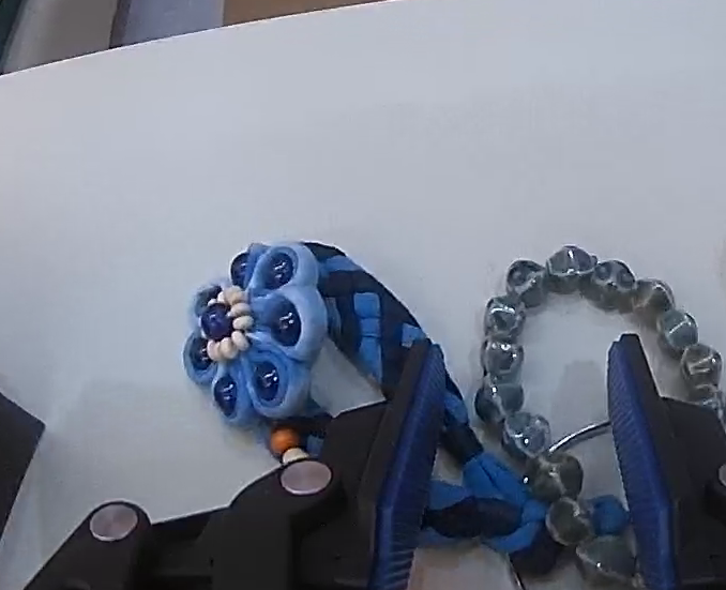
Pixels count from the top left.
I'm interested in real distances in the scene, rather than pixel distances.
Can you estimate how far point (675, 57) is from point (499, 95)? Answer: ~58 mm
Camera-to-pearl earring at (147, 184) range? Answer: not visible
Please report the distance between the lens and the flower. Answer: ~126 mm
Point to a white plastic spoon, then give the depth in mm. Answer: not in this picture
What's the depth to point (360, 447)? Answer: ~92 mm
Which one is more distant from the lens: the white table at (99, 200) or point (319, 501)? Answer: the white table at (99, 200)
